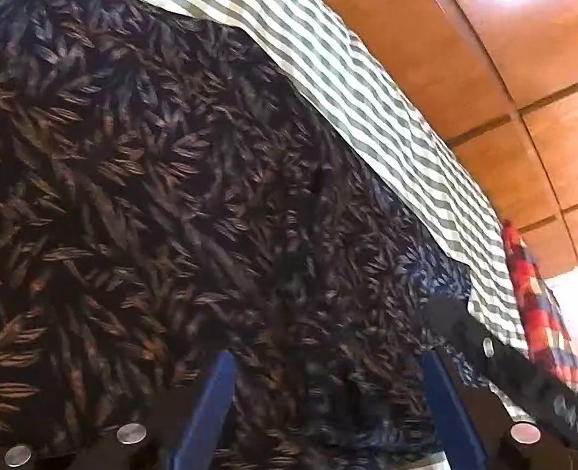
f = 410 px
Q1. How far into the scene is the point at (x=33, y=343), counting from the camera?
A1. It's roughly 9.7 cm from the lens.

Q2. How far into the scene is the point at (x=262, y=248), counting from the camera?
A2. It's roughly 20.7 cm from the lens.

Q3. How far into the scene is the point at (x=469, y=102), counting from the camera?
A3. It's roughly 61.5 cm from the lens.

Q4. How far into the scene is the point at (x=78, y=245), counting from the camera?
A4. It's roughly 12.5 cm from the lens.

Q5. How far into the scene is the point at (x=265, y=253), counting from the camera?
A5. It's roughly 20.7 cm from the lens.

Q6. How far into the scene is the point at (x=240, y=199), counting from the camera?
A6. It's roughly 20.7 cm from the lens.

